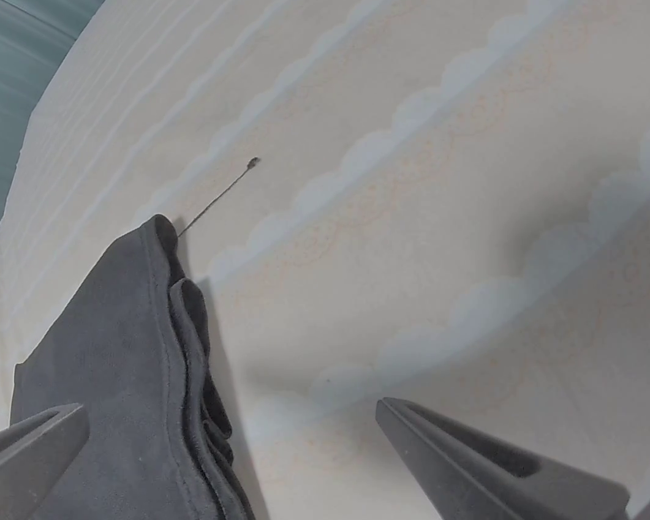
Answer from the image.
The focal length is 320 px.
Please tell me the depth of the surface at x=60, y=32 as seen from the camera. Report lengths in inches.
33.2
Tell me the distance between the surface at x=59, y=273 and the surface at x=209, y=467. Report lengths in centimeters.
28.8
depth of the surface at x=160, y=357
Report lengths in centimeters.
13.9
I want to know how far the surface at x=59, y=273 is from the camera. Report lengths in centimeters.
26.0
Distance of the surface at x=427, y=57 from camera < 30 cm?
Yes
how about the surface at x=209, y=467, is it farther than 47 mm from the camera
Yes
